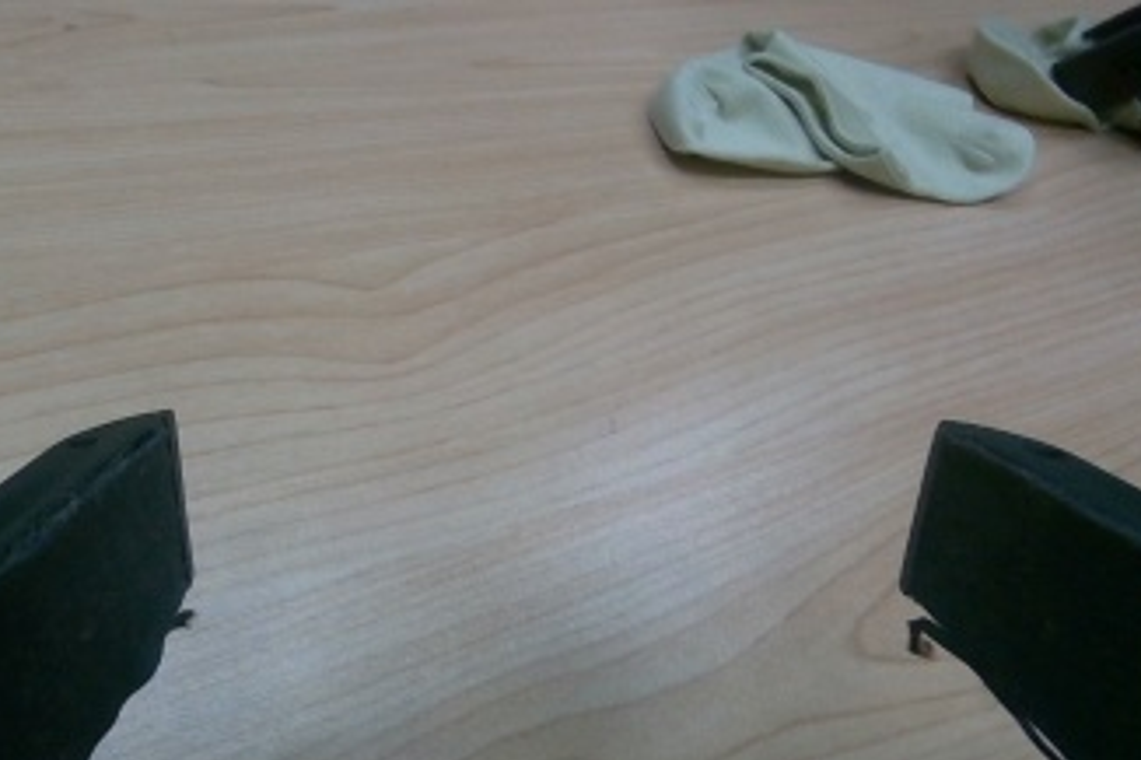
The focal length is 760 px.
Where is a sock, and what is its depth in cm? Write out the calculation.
Pixel: (901, 131)
Edges: (767, 86), (1026, 173)
Apparent span = sqrt((1026 - 767)^2 + (173 - 86)^2) = 273 px
Real span ≈ 9.0 cm
Depth = focal length * real span / apparent span = 760 * 9.0 / 273 = 25.1 cm
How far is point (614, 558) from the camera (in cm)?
14.3
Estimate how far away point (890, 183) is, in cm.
24.2
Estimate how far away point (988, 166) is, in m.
0.25
